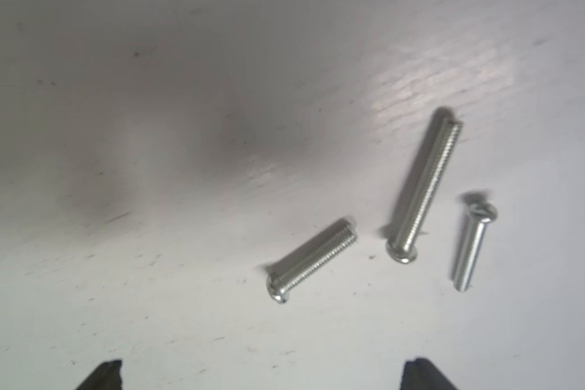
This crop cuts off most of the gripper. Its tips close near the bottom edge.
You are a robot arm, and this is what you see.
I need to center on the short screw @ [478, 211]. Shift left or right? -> Right.
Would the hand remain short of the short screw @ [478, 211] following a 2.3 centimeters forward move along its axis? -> Yes.
